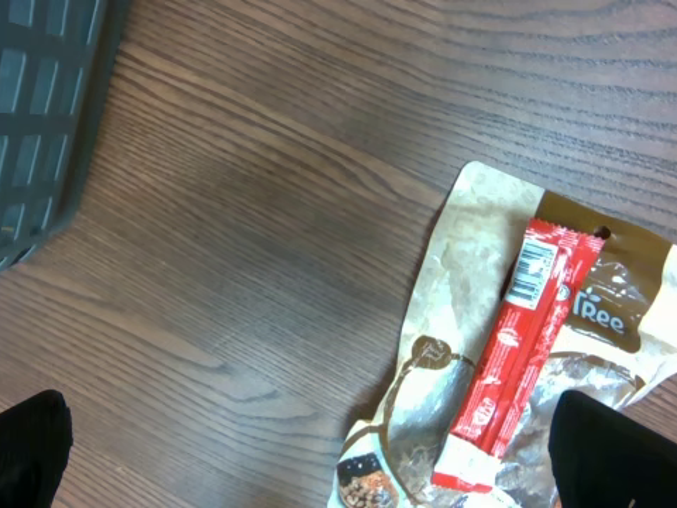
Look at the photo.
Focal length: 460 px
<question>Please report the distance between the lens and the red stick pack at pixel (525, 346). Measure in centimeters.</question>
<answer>~22.8 cm</answer>
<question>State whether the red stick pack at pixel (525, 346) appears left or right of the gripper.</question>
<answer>Right</answer>
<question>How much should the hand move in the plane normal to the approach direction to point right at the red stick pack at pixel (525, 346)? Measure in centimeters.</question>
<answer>11.2 cm to the right, 6.9 cm down</answer>
